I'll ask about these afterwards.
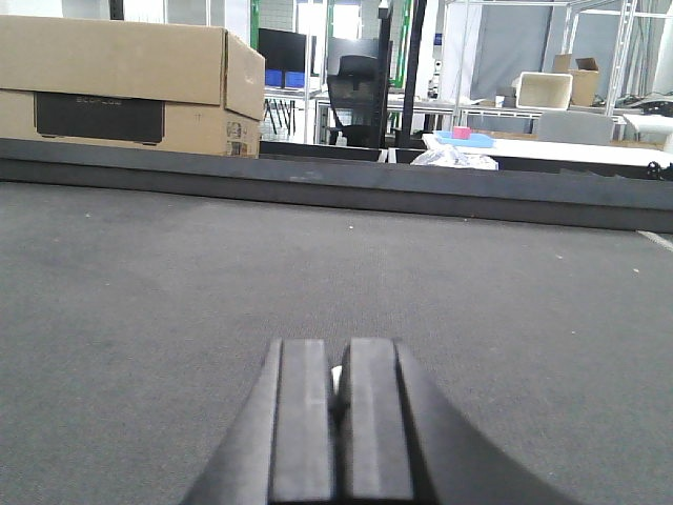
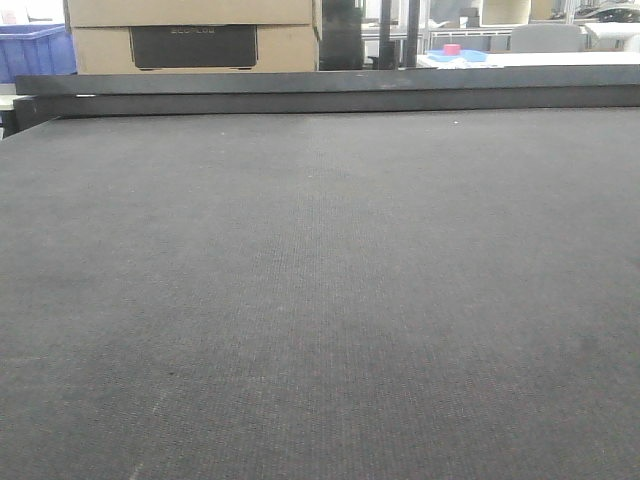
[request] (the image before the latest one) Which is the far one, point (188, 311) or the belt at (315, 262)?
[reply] The belt at (315, 262)
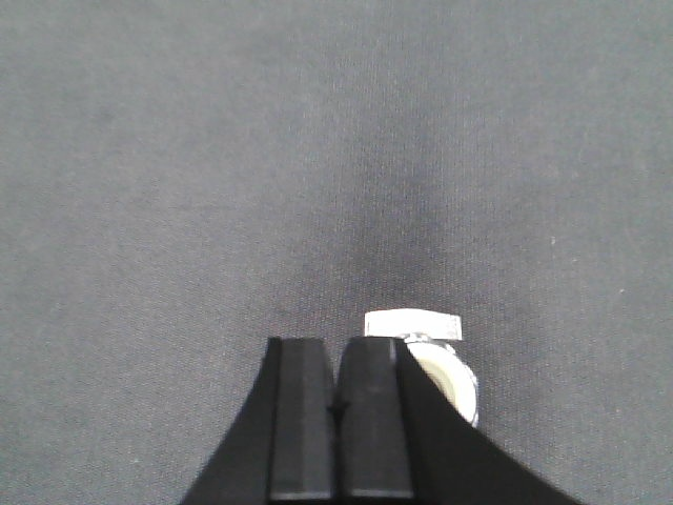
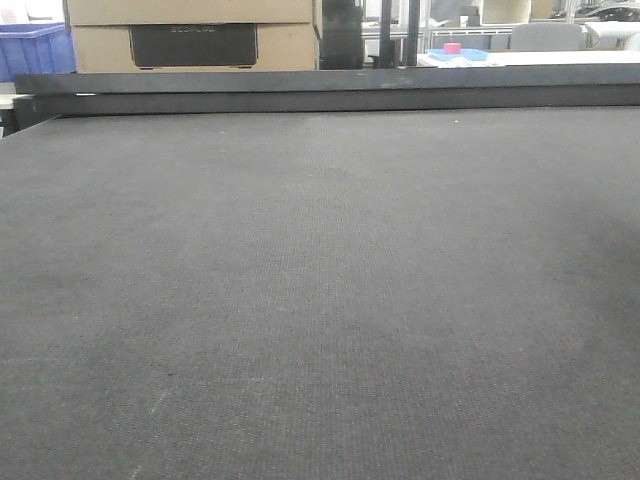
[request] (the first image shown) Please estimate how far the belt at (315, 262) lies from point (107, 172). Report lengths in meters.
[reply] 0.542 m
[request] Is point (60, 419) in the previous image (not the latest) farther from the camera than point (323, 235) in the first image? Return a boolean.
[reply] False
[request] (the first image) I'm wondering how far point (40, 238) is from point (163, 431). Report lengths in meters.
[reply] 0.480 m
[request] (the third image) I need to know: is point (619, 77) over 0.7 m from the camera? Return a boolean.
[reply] False
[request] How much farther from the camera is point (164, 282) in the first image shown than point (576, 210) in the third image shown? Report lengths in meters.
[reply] 0.242 m
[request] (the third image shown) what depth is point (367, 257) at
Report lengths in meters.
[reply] 0.318 m
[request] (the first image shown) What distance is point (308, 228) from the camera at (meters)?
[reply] 0.790 m
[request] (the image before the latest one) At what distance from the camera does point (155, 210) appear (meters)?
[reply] 0.348 m
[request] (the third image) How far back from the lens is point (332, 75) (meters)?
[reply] 0.373 m
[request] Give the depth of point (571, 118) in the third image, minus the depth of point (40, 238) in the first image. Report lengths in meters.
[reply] -0.348 m
